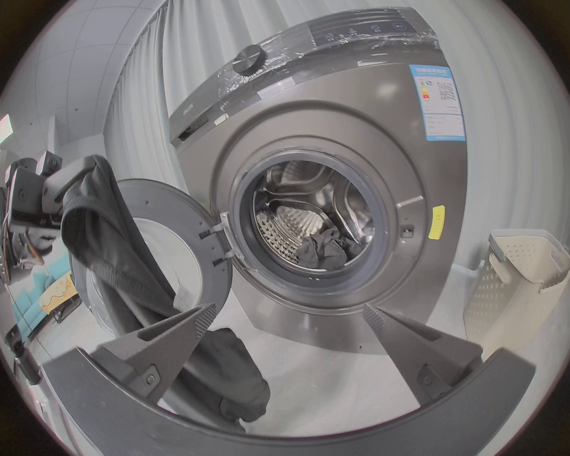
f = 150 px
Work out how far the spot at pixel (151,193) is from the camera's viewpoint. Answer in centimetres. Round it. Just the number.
26
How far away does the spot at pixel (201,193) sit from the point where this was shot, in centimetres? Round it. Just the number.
37
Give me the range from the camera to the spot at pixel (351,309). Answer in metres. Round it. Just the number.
0.33
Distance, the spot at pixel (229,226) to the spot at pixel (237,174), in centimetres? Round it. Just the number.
14
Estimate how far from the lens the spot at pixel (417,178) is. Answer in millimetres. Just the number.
174
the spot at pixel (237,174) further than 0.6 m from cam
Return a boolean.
False
